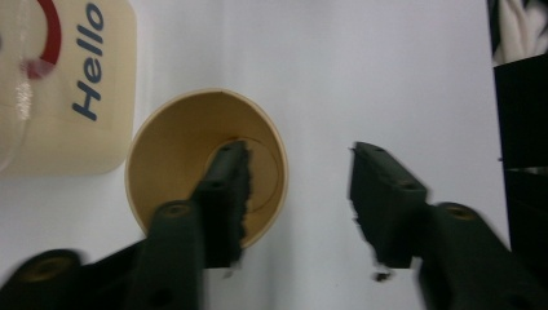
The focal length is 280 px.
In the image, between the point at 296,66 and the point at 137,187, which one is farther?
the point at 296,66

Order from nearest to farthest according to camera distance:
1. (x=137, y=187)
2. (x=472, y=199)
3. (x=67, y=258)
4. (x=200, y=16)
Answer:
(x=67, y=258)
(x=137, y=187)
(x=472, y=199)
(x=200, y=16)

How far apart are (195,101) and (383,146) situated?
129mm

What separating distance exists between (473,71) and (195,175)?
0.665ft

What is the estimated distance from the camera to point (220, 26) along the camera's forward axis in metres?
0.21

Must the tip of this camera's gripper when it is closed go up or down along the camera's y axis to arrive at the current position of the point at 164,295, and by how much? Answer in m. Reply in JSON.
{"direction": "down", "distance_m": 0.018}

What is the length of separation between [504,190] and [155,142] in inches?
9.21

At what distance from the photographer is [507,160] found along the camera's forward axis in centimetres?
20.0

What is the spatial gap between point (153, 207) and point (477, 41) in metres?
0.23

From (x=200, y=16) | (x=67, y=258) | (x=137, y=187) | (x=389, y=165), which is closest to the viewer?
(x=67, y=258)

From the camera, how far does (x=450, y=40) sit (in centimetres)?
19.4

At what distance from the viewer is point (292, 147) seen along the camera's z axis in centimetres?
19.8

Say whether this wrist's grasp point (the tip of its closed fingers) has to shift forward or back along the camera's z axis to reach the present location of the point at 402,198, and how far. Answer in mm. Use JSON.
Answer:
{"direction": "back", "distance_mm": 39}

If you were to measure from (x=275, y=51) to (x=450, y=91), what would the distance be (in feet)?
0.41

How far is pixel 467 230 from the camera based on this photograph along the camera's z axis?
6.3cm

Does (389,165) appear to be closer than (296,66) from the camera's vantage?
Yes

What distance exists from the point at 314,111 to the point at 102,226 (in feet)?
0.58

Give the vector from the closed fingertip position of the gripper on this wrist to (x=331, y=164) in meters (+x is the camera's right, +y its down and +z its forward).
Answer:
(0.030, 0.000, 0.082)

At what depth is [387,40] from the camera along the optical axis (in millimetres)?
198

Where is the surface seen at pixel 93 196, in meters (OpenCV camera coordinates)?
(-0.135, 0.032, 0.209)

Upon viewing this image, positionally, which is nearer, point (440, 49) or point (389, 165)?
point (389, 165)

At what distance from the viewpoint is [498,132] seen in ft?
0.61

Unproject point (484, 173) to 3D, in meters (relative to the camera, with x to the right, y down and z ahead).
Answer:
(0.142, 0.013, 0.186)

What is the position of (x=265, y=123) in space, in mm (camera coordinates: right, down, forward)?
(-3, -14, 124)

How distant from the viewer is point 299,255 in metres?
0.19

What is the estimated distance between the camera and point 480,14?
0.636 ft

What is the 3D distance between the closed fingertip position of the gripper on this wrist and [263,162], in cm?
8.8
